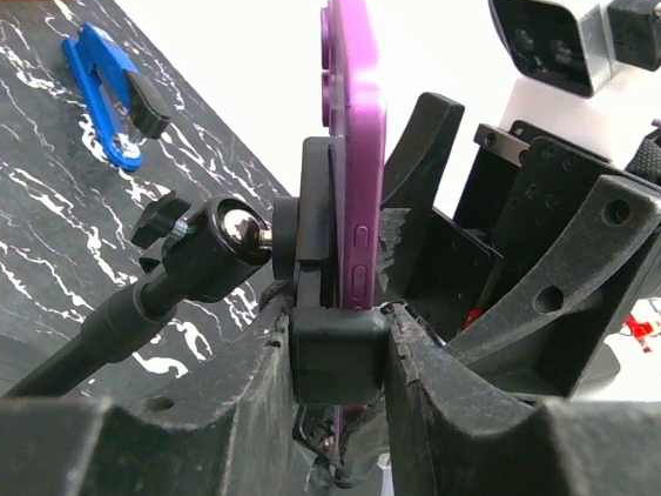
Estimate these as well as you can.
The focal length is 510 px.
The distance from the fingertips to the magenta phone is 0.067 metres.
